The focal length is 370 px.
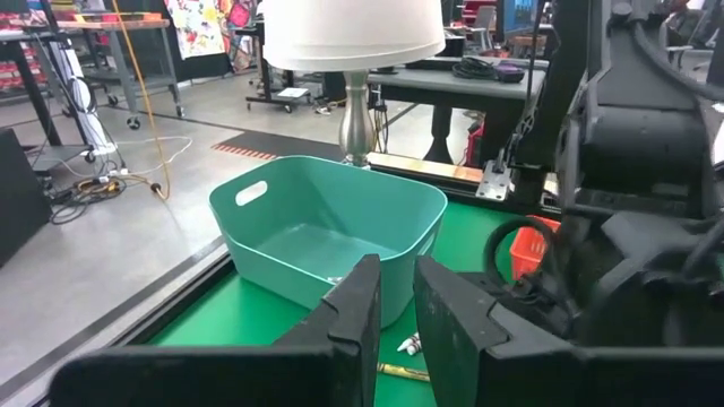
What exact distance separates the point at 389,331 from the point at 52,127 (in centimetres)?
356.4

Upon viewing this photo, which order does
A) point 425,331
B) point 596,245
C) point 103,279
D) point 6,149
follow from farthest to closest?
point 6,149
point 103,279
point 596,245
point 425,331

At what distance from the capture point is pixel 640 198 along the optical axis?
0.705 feet

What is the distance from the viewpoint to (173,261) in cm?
189.9

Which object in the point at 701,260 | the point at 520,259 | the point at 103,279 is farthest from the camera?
the point at 103,279

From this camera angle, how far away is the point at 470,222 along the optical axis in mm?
625

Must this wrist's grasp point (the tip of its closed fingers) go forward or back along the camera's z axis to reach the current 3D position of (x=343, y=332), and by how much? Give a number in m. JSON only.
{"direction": "back", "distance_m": 0.048}

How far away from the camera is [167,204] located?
2.42m

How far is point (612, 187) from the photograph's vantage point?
226mm

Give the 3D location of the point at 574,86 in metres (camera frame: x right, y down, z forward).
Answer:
(0.270, -0.156, 0.470)

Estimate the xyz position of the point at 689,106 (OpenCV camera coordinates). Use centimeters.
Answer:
(19.7, -6.1, 22.0)

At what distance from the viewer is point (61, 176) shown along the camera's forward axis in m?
2.72

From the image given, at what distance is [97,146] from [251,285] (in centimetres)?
335.3

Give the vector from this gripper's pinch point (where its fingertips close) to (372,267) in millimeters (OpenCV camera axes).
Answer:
(-8, -3, -14)

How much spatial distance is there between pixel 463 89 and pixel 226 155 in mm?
2649

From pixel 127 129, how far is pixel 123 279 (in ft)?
8.43

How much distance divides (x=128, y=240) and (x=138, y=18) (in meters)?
2.69

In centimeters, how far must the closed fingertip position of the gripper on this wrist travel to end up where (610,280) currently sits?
12.5

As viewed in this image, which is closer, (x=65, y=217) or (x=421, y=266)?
(x=421, y=266)

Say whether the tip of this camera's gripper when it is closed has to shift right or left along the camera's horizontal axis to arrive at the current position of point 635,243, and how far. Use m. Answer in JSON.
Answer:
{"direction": "right", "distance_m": 0.120}

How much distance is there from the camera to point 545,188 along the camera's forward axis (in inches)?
25.85

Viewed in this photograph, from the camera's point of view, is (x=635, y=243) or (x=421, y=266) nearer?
(x=421, y=266)

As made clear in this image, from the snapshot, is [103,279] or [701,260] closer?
[701,260]

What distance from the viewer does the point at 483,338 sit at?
2.40 inches

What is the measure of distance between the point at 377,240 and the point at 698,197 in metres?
0.39

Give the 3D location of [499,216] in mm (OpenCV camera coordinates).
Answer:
(234, 17, 639)

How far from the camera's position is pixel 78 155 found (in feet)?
9.49
